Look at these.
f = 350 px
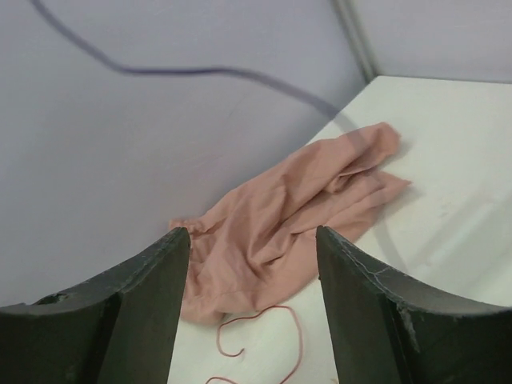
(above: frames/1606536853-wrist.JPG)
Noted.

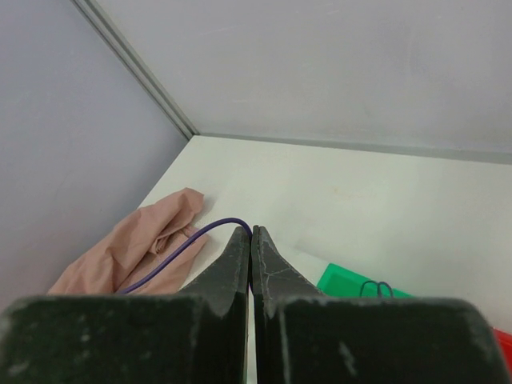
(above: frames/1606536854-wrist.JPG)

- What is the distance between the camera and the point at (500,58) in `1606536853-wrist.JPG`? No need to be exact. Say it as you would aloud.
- fifty-four centimetres
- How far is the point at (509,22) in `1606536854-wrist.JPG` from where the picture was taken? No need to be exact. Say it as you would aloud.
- thirty-five centimetres
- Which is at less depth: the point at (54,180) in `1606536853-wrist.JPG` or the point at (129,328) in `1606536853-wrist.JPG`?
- the point at (129,328) in `1606536853-wrist.JPG`
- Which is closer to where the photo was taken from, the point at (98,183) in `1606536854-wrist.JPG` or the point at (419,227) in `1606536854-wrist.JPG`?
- the point at (419,227) in `1606536854-wrist.JPG`
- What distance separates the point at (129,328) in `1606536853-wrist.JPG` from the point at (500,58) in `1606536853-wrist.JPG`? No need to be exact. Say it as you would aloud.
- sixty-six centimetres
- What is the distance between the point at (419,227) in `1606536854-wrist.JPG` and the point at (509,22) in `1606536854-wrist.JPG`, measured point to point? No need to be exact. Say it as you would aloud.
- twenty-four centimetres
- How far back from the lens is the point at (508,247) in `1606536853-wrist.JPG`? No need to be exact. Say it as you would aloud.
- thirty-seven centimetres
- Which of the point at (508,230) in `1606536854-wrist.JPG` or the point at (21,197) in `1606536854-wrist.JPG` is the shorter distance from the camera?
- the point at (508,230) in `1606536854-wrist.JPG`
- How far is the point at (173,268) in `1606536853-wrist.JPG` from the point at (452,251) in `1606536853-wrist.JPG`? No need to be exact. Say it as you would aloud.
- thirty centimetres
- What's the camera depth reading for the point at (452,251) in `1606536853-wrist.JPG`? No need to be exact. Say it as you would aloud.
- thirty-two centimetres
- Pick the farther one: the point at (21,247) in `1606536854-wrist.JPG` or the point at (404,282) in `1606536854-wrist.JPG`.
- the point at (21,247) in `1606536854-wrist.JPG`
